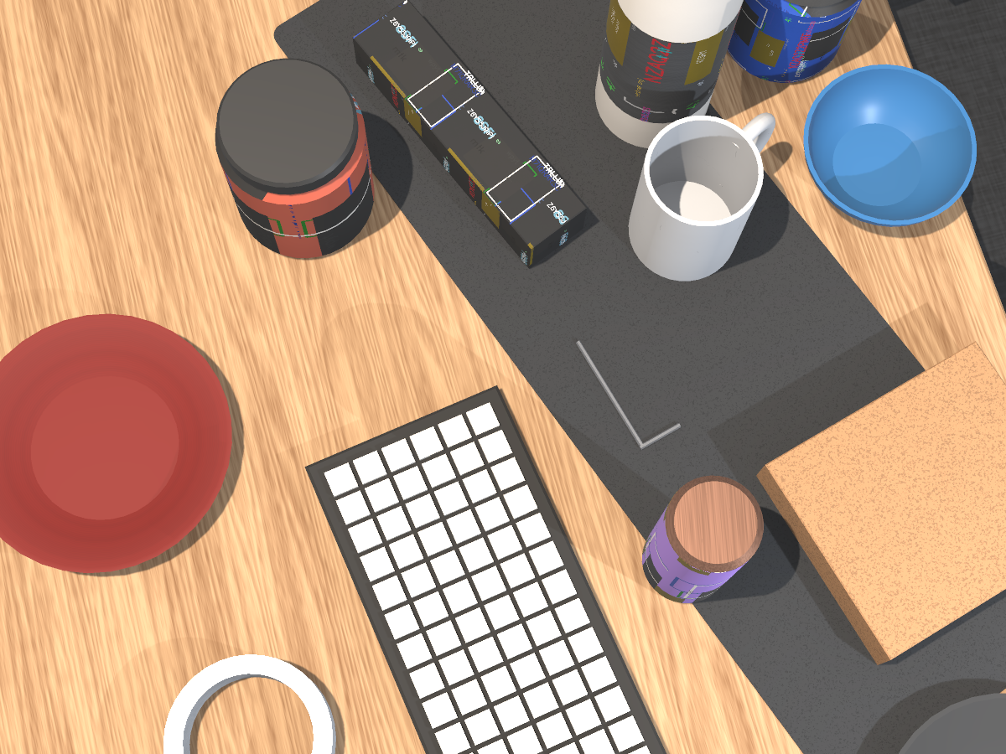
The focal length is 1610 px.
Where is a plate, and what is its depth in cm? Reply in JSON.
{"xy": [107, 442], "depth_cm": 100.3}
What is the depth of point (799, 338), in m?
1.033
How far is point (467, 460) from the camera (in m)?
0.991
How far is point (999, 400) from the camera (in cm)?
98.9
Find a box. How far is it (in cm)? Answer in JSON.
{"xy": [469, 133], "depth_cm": 102.5}
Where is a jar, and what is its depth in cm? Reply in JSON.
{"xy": [295, 157], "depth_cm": 93.2}
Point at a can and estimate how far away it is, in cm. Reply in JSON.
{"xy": [702, 539], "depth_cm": 86.1}
